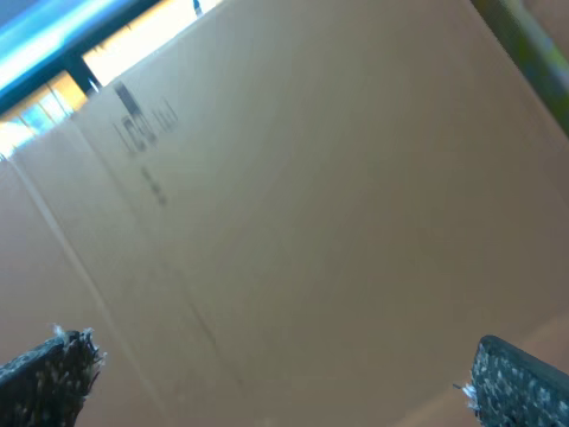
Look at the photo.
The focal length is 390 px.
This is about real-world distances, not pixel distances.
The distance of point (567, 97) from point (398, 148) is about 28 cm.
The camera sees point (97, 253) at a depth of 67 cm.
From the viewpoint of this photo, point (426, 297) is 61 cm away.
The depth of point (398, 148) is 63 cm.
